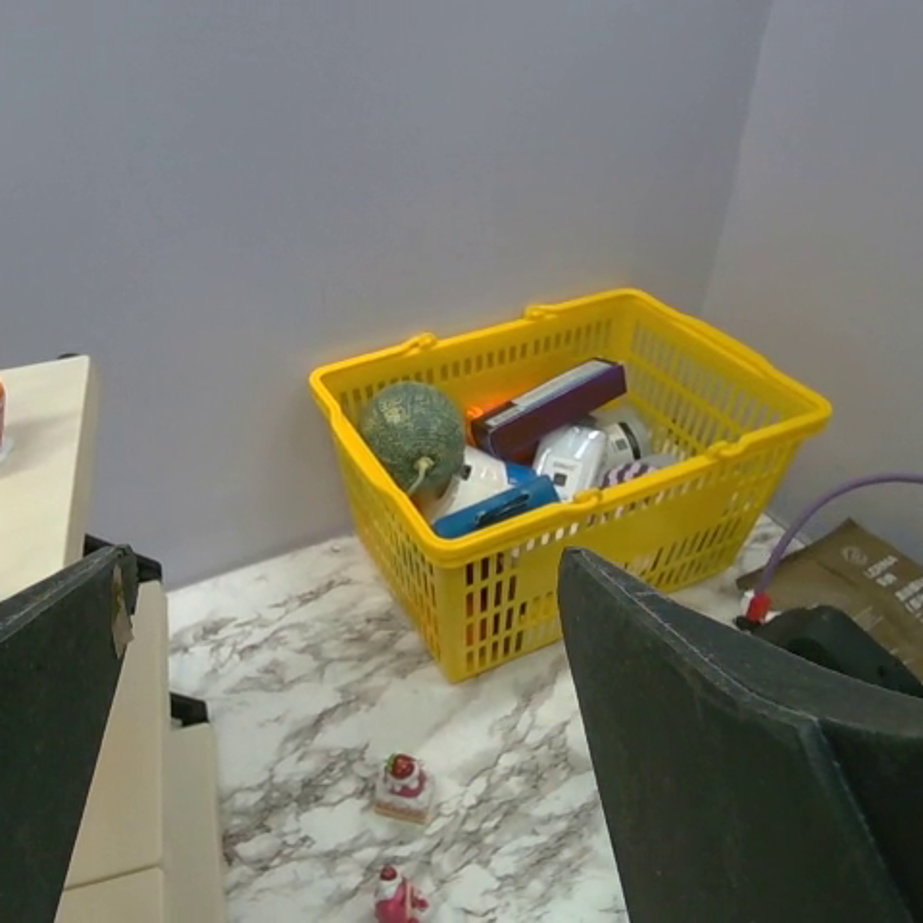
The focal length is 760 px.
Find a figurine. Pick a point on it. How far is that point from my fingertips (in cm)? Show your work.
Where the fingertips would meet: pixel (343, 565), depth ≈ 14.9 cm
Figurine: pixel (402, 789), depth ≈ 65.4 cm
Forward = object depth − fingertip depth = 65.4 − 14.9 = 50.5 cm
Right of the fingertips ≈ 3.0 cm
Down from the fingertips ≈ 25.9 cm
Total distance = √(forward² + right² + down²) = √(50.5² + 3.0² + 25.9²) = 56.8 cm
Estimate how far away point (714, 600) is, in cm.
85.3
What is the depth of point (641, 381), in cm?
96.4
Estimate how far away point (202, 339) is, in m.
0.759
